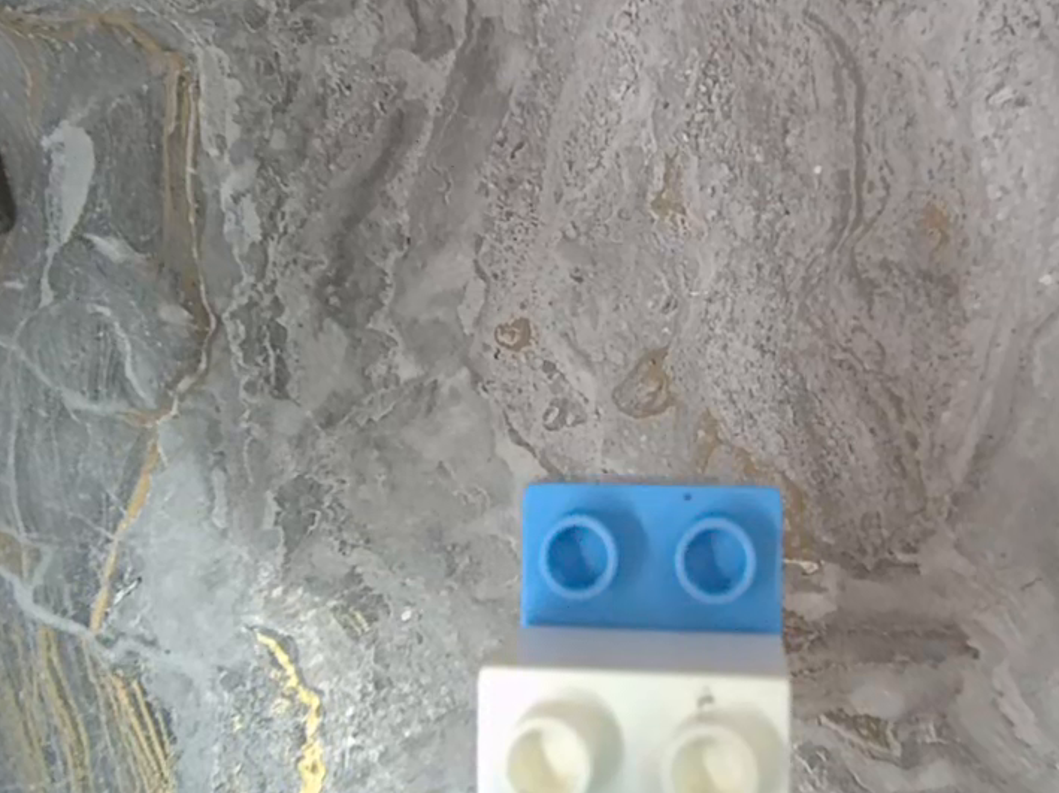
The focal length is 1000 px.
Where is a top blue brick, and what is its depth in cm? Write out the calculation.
Pixel: (640, 553)
Edges: (523, 553), (780, 560)
Span in the image = sqrt((780 - 523)^2 + (560 - 553)^2) = 257 px
Physical span: about 2.8 cm
Distance = focal length * physical span / span in the image = 1000 * 2.8 / 257 = 10.9 cm
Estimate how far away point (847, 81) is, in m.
0.231
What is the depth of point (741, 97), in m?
0.234
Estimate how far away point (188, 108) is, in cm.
24.8
